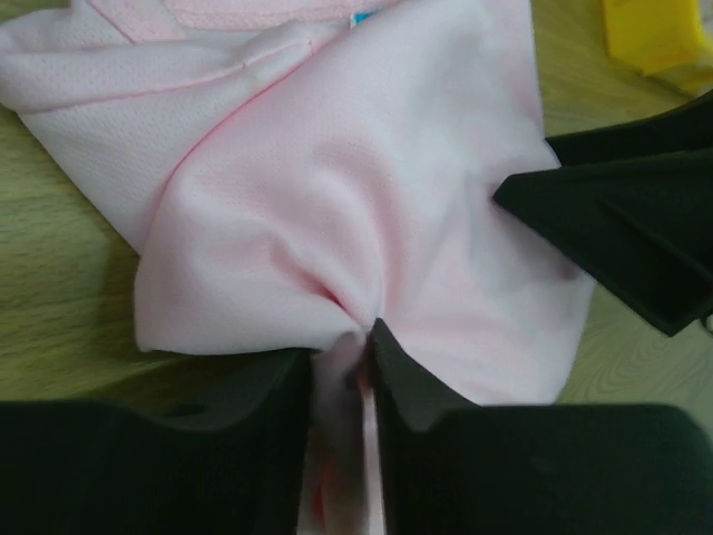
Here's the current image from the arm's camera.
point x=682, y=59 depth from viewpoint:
13.2 in
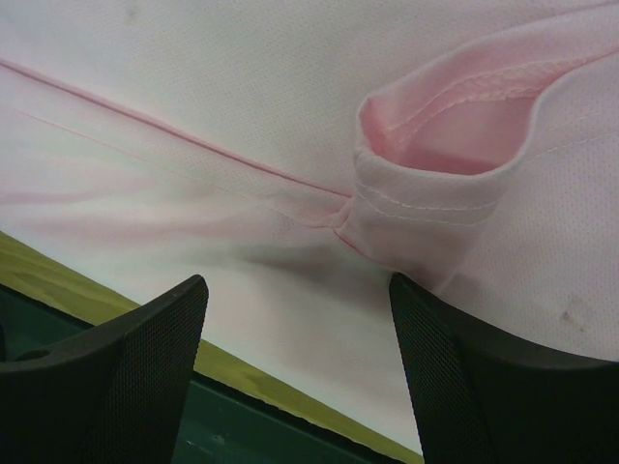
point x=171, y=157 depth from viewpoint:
6.4 in
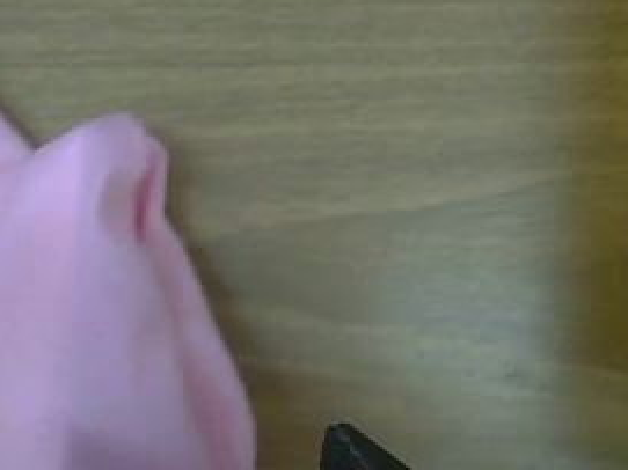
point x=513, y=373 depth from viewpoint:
8.4 in
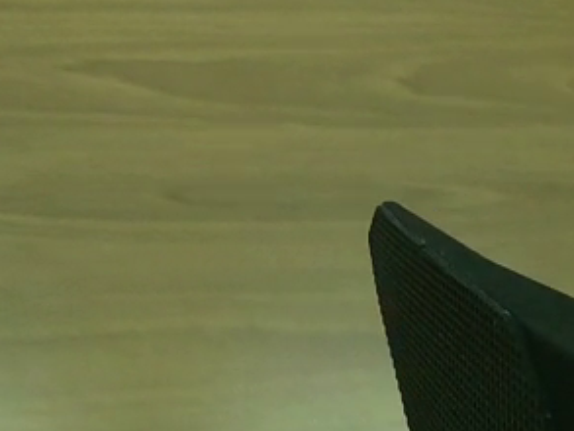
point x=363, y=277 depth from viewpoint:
15.4 in
